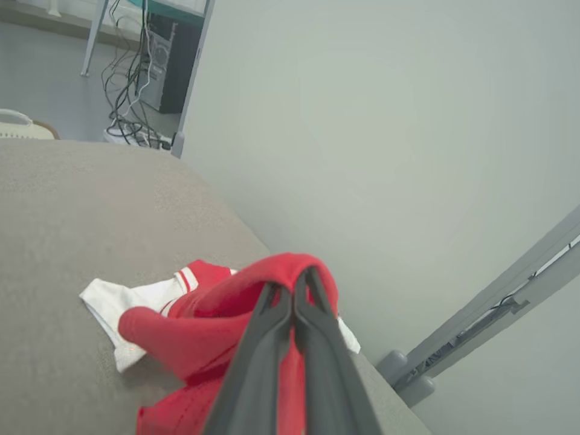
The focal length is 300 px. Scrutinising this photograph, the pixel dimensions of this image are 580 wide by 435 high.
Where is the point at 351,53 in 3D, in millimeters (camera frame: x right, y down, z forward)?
(126, -339, 613)

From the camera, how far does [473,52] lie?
0.486m

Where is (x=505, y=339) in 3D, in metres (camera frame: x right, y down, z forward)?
(0.386, 0.220, 0.529)

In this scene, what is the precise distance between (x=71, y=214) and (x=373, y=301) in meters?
0.586

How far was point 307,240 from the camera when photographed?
2.503ft

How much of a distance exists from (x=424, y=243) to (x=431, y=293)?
102mm

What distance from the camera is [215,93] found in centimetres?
89.9

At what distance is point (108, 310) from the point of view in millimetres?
285

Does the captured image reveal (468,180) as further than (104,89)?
No

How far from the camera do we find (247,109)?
0.824 m

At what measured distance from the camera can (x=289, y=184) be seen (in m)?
0.772

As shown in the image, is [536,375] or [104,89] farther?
[104,89]

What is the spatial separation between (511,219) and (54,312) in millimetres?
632

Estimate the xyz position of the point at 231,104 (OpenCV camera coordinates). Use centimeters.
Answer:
(-17.1, -32.6, 86.2)

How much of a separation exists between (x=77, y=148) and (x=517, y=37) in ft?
2.354

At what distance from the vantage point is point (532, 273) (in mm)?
491

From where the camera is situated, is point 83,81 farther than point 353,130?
Yes

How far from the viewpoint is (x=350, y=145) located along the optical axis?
652 mm

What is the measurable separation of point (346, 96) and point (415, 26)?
0.174 meters

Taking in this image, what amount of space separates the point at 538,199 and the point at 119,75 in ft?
6.786

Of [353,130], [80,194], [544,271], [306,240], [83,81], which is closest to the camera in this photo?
[80,194]

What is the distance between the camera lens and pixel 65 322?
0.869 feet

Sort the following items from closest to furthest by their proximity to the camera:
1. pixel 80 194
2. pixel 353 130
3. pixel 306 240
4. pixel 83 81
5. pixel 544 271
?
pixel 80 194, pixel 544 271, pixel 353 130, pixel 306 240, pixel 83 81
